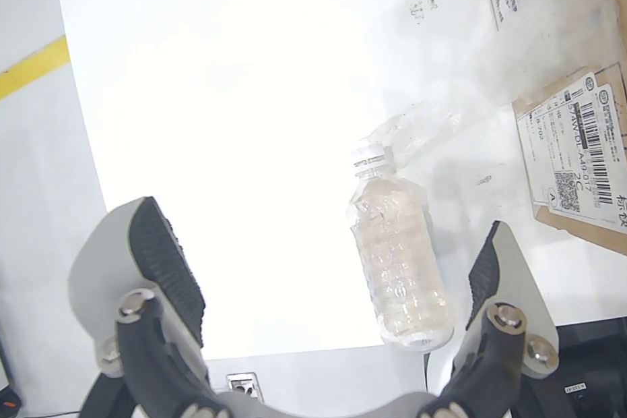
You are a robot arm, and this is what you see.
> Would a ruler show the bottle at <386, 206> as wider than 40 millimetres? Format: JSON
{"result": true}
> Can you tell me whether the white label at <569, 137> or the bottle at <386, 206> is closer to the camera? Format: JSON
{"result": "white label"}
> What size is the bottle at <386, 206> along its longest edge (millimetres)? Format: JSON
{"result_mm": 184}
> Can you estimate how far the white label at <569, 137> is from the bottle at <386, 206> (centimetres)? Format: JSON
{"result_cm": 14.0}
